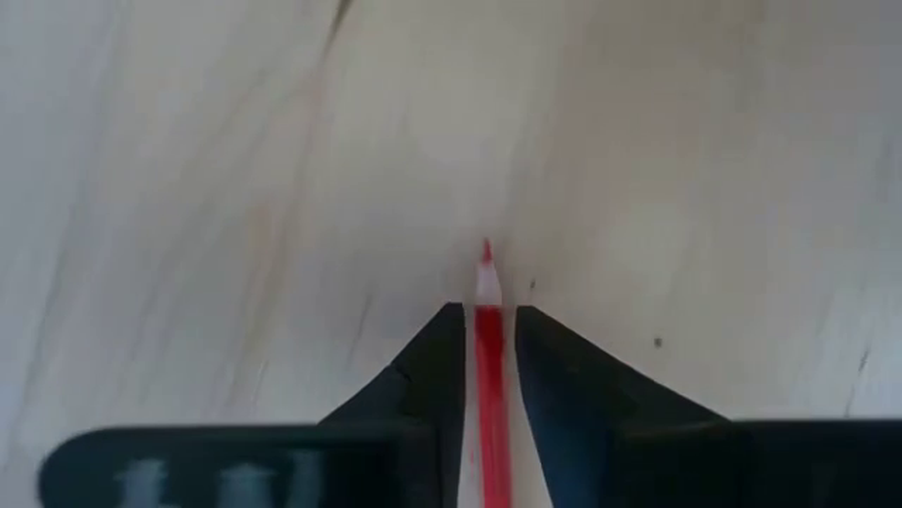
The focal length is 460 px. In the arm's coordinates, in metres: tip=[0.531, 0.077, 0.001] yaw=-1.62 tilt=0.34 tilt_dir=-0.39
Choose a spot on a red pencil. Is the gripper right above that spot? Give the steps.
Red pencil: at (489, 329)
Spot straight below the gripper: (492, 331)
Gap right in the image ≈ -0.001 m
Gap up in the image ≈ 0.001 m
Image right, in the arm's axes = (cos(yaw), sin(yaw)) = (cos(-1.62), sin(-1.62)) = (-0.049, -0.999)
Image up, in the arm's axes = (-sin(yaw), cos(yaw)) = (0.999, -0.049)
Move = gap right × image right + gap up × image up = -0.001 × (-0.049, -0.999) + 0.001 × (0.999, -0.049) = (0.001, 0.001) m
Target = tip + move = (0.531, 0.077) + (0.001, 0.001) = (0.532, 0.078) m
Distance to move = √(0.001² + 0.001²) = 0.001 m
Lined up (within 0.02 m)? 0.001 < 0.02, so yes
